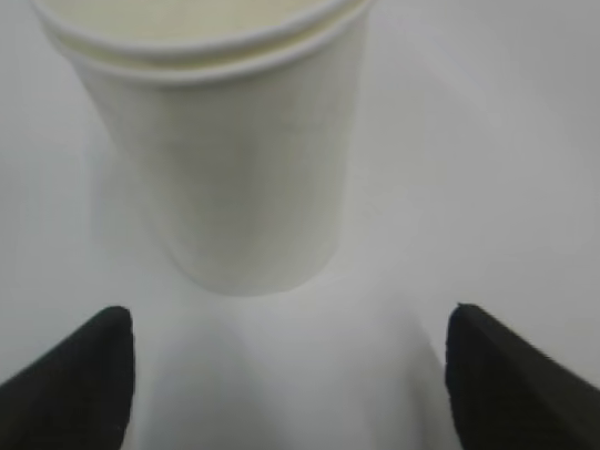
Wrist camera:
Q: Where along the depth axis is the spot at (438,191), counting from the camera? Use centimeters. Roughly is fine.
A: 17 cm
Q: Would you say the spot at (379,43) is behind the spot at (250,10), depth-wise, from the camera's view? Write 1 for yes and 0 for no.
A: 1
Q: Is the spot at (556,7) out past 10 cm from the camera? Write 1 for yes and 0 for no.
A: 1
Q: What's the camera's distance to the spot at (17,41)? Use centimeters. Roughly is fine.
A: 25 cm
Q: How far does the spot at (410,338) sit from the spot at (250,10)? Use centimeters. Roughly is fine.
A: 10 cm
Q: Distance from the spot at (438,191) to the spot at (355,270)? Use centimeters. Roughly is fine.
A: 4 cm
